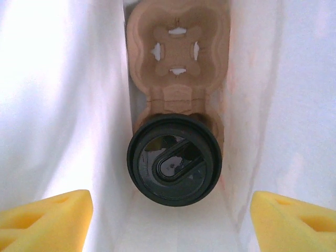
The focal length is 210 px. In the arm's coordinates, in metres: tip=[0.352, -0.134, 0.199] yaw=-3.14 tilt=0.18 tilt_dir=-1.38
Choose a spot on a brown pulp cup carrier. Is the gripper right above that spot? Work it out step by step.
Brown pulp cup carrier: at (177, 52)
Spot straight below the gripper: (174, 137)
Offset right in the picture ~ 0.000 m
Offset up in the picture ~ 0.072 m
Picture right, in the arm's axes = (cos(yaw), sin(yaw)) = (cos(-3.14), sin(-3.14)) = (-1.000, -0.002)
Picture up, in the arm's axes = (-sin(yaw), cos(yaw)) = (0.002, -1.000)
Move = offset right * picture right + offset up * picture up = 0.000 * (-1.000, -0.002) + 0.072 * (0.002, -1.000) = (0.000, -0.072) m
Target = tip + move = (0.352, -0.134) + (0.000, -0.072) = (0.352, -0.206) m
Length of the move = sqrt(0.000**2 + (-0.072)**2) = 0.072 m
Lined up (within 0.02 m)? 0.072 >= 0.02, so no
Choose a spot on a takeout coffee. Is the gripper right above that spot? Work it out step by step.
Takeout coffee: at (174, 160)
Spot straight below the gripper: (174, 137)
Offset right in the picture ~ 0.000 m
Offset up in the picture ~ -0.023 m
Picture right, in the arm's axes = (cos(yaw), sin(yaw)) = (cos(-3.14), sin(-3.14)) = (-1.000, -0.002)
Picture up, in the arm's axes = (-sin(yaw), cos(yaw)) = (0.002, -1.000)
Move = offset right * picture right + offset up * picture up = 0.000 * (-1.000, -0.002) + (-0.023) * (0.002, -1.000) = (0.000, 0.023) m
Target = tip + move = (0.352, -0.134) + (0.000, 0.023) = (0.352, -0.111) m
Length of the move = sqrt(0.000**2 + 0.023**2) = 0.023 m
Lined up (within 0.02 m)? 0.023 >= 0.02, so no
